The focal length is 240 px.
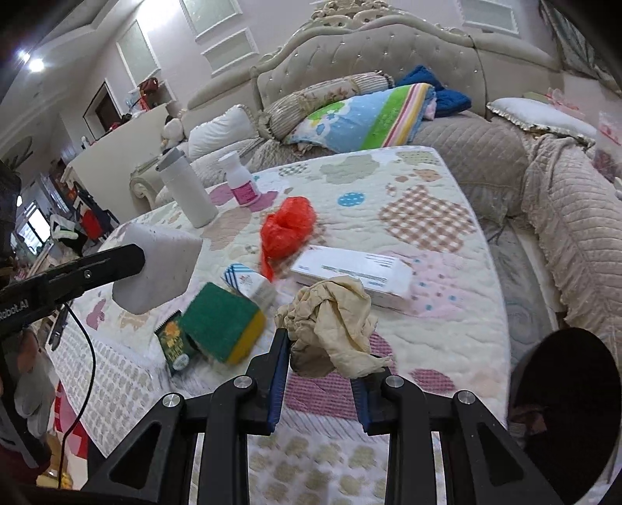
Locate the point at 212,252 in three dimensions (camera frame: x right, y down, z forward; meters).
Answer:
(-0.166, -0.039, 0.371)

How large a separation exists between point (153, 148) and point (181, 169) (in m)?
1.837

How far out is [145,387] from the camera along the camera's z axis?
9.03 inches

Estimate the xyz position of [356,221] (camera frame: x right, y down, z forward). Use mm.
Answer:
(58, -73, 312)

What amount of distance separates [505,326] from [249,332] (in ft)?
0.811

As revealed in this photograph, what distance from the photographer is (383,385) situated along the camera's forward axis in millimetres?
73

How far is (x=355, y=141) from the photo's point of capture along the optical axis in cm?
82.3

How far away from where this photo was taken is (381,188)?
0.348 meters

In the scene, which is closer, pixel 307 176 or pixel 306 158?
pixel 307 176

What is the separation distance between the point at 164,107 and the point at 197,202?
6.924 feet

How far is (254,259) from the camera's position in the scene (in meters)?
0.322

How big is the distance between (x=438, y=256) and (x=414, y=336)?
0.325ft

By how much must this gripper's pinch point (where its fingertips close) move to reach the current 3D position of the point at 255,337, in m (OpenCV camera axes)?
(-0.058, 0.025, 0.099)

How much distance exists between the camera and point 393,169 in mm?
380

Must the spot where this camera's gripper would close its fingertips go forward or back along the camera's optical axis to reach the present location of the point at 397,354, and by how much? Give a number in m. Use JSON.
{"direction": "forward", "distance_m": 0.054}

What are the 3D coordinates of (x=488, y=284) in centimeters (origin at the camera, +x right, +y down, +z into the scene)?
(17.8, 0.9, 19.6)

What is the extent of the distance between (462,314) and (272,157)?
1.071 meters

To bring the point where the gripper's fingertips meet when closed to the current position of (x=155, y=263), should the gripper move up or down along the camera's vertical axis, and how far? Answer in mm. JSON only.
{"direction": "up", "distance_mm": 44}

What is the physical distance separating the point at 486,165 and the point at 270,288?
989mm

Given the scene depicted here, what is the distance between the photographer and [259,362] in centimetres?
9.1

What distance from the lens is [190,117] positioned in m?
1.557

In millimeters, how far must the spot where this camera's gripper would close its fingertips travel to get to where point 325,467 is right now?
108

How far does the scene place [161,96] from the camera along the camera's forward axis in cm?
148.0

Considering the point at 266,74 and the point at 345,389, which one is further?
the point at 266,74

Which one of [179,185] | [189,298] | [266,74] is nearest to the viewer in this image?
[189,298]

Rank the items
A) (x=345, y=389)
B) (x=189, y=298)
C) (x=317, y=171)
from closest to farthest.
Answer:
1. (x=345, y=389)
2. (x=189, y=298)
3. (x=317, y=171)

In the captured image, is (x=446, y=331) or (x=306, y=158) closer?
(x=446, y=331)
